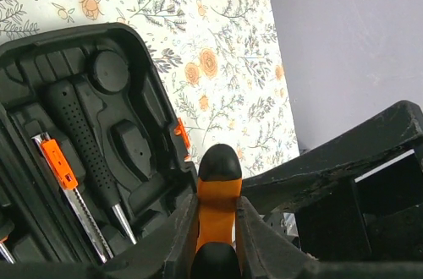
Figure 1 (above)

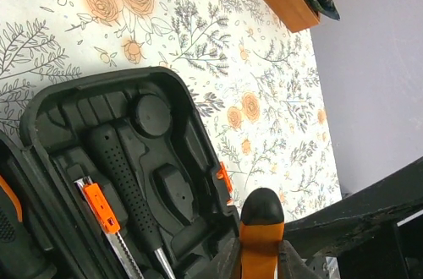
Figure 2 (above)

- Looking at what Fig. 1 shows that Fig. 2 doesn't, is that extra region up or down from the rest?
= down
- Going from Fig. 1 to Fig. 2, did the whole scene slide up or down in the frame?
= down
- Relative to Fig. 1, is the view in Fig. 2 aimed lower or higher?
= higher
